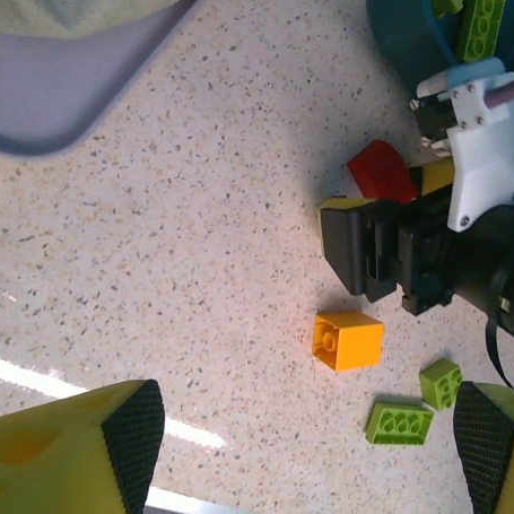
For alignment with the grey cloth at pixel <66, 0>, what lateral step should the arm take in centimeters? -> Probably 10.6 cm to the left.
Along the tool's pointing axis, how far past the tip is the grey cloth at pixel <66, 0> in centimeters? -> 14.5 cm or so.
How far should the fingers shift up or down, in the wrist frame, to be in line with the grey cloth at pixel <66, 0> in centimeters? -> A correction of 8.0 cm up.
